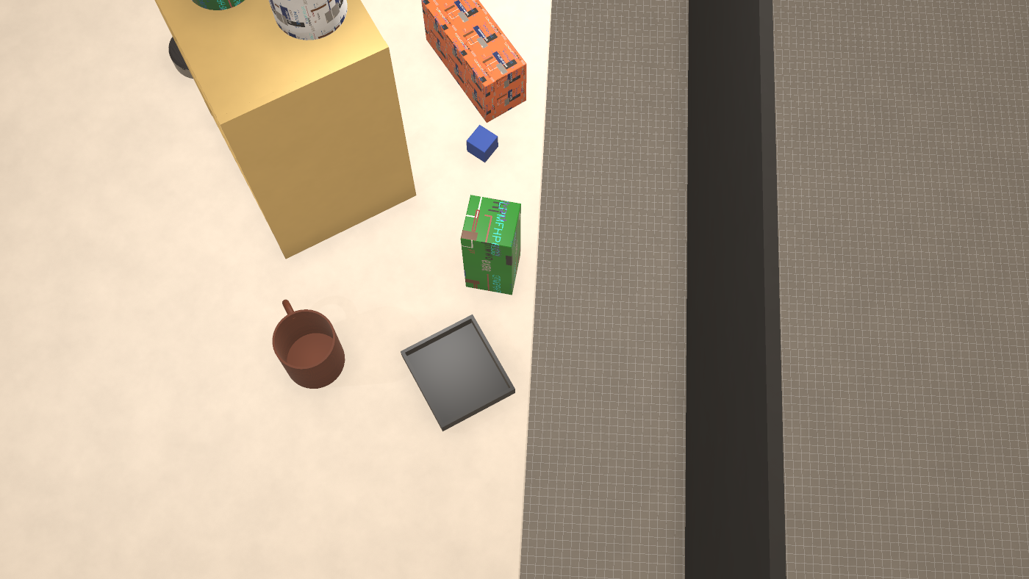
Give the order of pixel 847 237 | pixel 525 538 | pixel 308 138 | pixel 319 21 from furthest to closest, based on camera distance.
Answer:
1. pixel 847 237
2. pixel 525 538
3. pixel 308 138
4. pixel 319 21

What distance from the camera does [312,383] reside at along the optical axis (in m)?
1.63

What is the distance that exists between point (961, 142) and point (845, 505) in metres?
0.85

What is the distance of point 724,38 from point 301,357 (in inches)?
37.78

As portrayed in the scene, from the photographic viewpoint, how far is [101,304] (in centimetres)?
169.8

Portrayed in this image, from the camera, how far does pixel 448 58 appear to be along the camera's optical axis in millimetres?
1796

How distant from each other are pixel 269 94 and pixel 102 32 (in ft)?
2.15

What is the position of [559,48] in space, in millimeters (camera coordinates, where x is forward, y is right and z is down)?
(2617, 102, -543)

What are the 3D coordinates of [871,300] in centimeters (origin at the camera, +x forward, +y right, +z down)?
(240.1, 73.6, 2.3)

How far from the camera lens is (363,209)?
5.617 ft

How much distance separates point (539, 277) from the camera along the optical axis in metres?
2.42

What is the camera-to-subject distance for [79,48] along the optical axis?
1.85 metres

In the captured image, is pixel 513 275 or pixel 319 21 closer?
pixel 319 21

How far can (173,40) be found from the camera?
1.82m

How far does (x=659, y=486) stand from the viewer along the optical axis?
7.429 feet

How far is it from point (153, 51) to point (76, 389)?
559 millimetres

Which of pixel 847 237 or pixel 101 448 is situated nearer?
pixel 101 448
